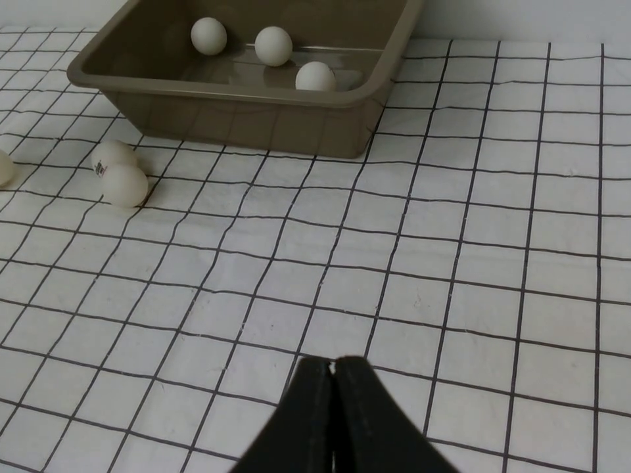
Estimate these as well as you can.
The real-world width of the ball @ (272, 45) is close to 4.0 centimetres.
The camera sees the ball @ (272, 45) at a depth of 63.4 centimetres.
